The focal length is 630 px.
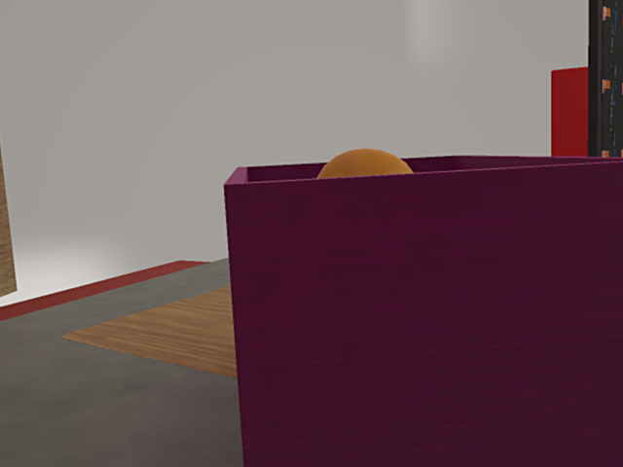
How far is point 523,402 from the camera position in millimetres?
280

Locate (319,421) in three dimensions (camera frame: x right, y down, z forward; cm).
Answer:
(0.4, 8.1, 27.2)

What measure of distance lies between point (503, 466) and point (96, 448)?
0.26m

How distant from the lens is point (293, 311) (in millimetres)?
265

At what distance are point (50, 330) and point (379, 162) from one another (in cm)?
49.4

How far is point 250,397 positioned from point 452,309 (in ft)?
0.31

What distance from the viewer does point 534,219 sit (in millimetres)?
270

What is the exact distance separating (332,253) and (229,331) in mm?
413

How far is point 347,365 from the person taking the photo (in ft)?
0.89

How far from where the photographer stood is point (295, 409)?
10.64 inches

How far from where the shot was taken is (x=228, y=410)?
1.490 ft

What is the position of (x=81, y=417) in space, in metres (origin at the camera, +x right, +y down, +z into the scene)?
(-0.165, 0.132, 0.455)

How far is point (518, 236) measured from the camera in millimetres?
270

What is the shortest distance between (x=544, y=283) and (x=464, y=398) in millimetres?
61

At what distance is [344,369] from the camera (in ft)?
0.89

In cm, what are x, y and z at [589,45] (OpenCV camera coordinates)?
(23.1, -15.7, 52.2)

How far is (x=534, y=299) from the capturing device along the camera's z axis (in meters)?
0.28

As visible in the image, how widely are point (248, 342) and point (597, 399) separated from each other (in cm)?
15.9
